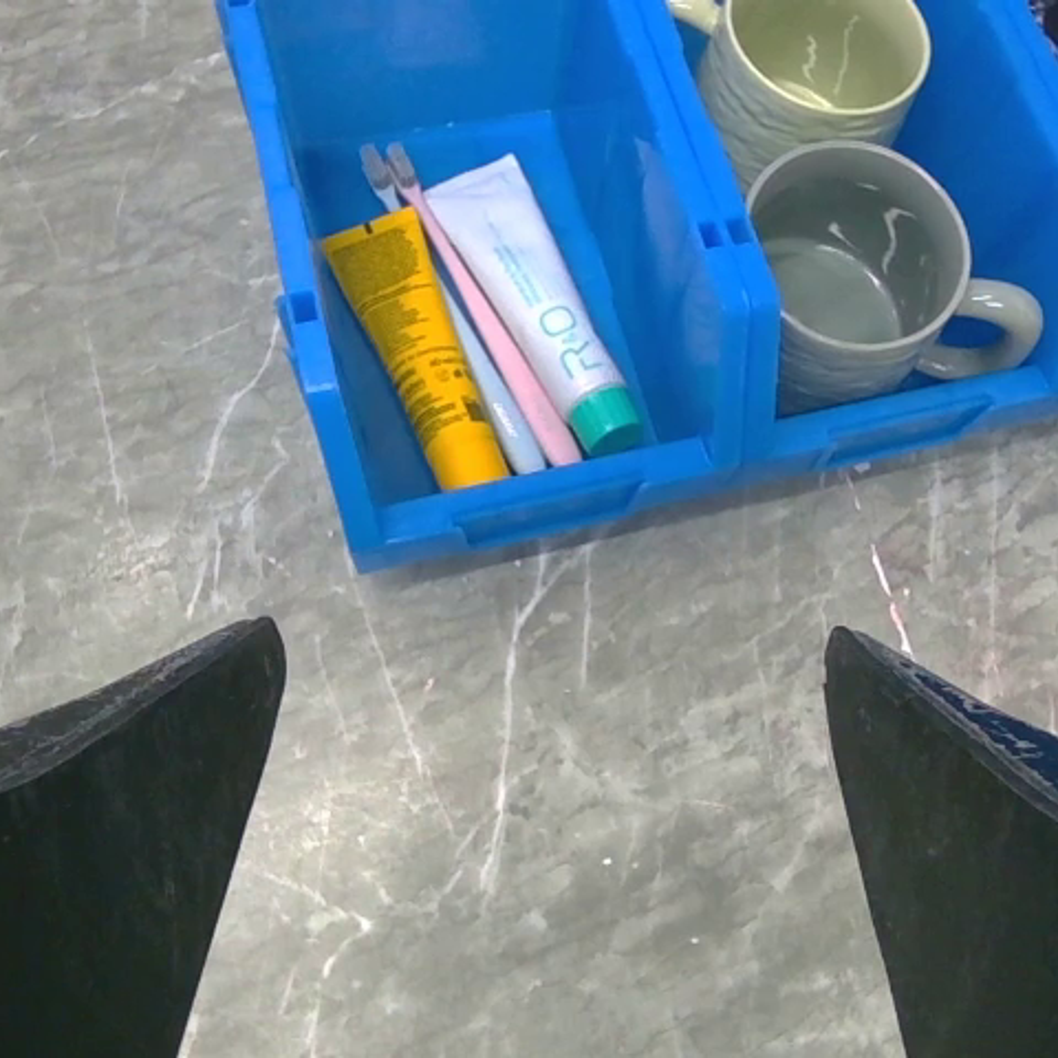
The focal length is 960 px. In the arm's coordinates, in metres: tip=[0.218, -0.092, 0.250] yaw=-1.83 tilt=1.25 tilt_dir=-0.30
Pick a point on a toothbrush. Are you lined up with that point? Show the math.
Toothbrush: at (510, 424)
Spot straight below the gripper: (492, 795)
Offset right in the image ≈ 0.000 m
Offset up in the image ≈ 0.153 m
Image right, in the arm's axes = (cos(yaw), sin(yaw)) = (cos(-1.83), sin(-1.83)) = (-0.256, -0.967)
Image up, in the arm's axes = (-sin(yaw), cos(yaw)) = (0.967, -0.256)
Move = offset right · image right + offset up · image up = 0.000 · (-0.256, -0.967) + 0.153 · (0.967, -0.256) = (0.148, -0.039) m
Goal = tip + move = (0.218, -0.092) + (0.148, -0.039) = (0.366, -0.131) m
Distance to move = √(0.148² + (-0.039)²) = 0.153 m
Lined up (within 0.02 m)? 0.153 ≥ 0.02, so no
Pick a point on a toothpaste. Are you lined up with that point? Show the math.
Toothpaste: at (490, 214)
Spot straight below the gripper: (492, 795)
Offset right in the image ≈ -0.014 m
Offset up in the image ≈ 0.255 m
Image right, in the arm's axes = (cos(yaw), sin(yaw)) = (cos(-1.83), sin(-1.83)) = (-0.256, -0.967)
Image up, in the arm's axes = (-sin(yaw), cos(yaw)) = (0.967, -0.256)
Move = offset right · image right + offset up · image up = -0.014 · (-0.256, -0.967) + 0.255 · (0.967, -0.256) = (0.250, -0.052) m
Goal = tip + move = (0.218, -0.092) + (0.250, -0.052) = (0.468, -0.144) m
Distance to move = √(0.250² + (-0.052)²) = 0.255 m
Lined up (within 0.02 m)? 0.255 ≥ 0.02, so no
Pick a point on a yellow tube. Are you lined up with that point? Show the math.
Yellow tube: at (380, 252)
Spot straight below the gripper: (492, 795)
Offset right in the image ≈ -0.061 m
Offset up in the image ≈ 0.231 m
Image right, in the arm's axes = (cos(yaw), sin(yaw)) = (cos(-1.83), sin(-1.83)) = (-0.256, -0.967)
Image up, in the arm's axes = (-sin(yaw), cos(yaw)) = (0.967, -0.256)
Move = offset right · image right + offset up · image up = -0.061 · (-0.256, -0.967) + 0.231 · (0.967, -0.256) = (0.239, 0.000) m
Goal = tip + move = (0.218, -0.092) + (0.239, 0.000) = (0.457, -0.092) m
Distance to move = √(0.239² + 0.000²) = 0.239 m
Lined up (within 0.02 m)? 0.239 ≥ 0.02, so no
